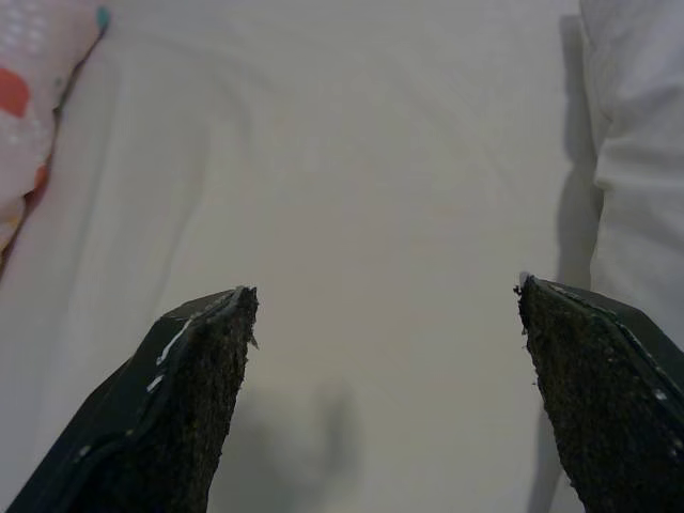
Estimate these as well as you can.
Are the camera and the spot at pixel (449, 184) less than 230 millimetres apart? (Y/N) N
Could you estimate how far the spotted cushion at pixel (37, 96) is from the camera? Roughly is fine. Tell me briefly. Depth: 478 millimetres.
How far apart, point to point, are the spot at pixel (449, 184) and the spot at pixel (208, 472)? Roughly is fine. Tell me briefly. roughly 384 millimetres
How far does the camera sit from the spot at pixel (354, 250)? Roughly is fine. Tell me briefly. The spot at pixel (354, 250) sits about 394 millimetres away.
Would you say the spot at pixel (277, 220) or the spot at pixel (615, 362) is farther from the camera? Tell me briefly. The spot at pixel (277, 220) is the more distant one.
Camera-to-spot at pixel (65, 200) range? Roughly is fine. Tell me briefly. Around 463 millimetres.
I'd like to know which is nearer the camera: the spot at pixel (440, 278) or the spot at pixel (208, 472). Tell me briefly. the spot at pixel (208, 472)
